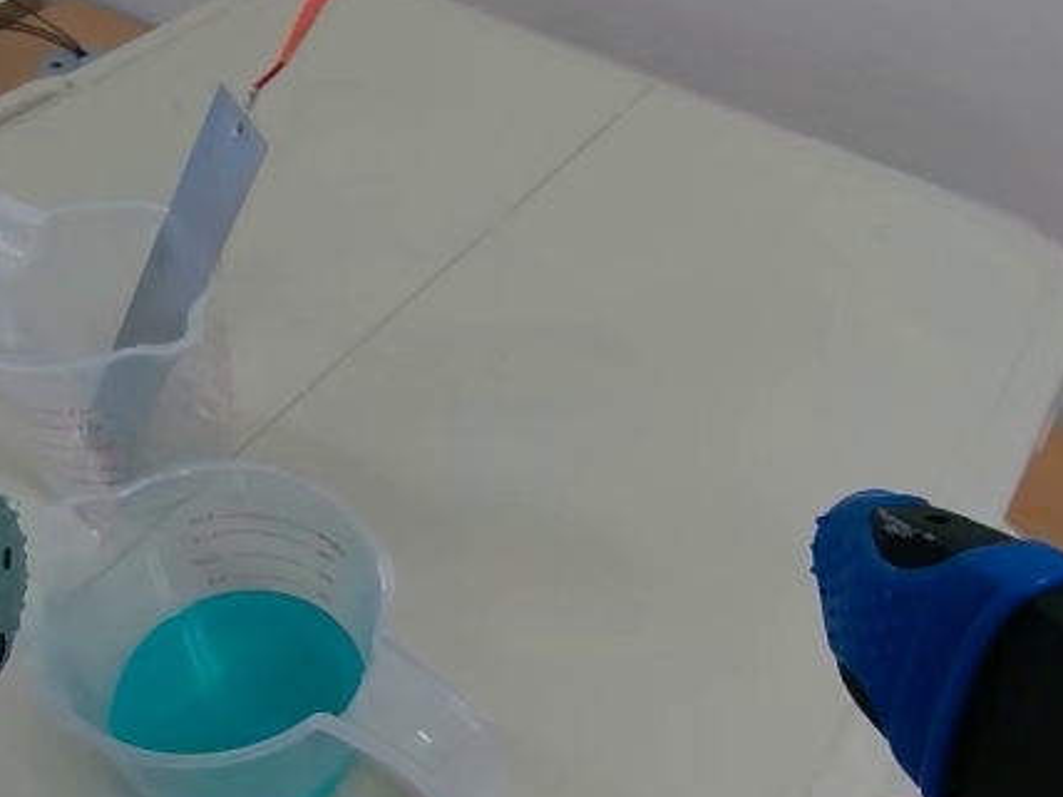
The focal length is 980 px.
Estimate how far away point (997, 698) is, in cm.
8.8
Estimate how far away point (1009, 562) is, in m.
0.088
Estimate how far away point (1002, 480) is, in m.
0.417
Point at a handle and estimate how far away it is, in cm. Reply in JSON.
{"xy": [408, 723], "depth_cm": 25.0}
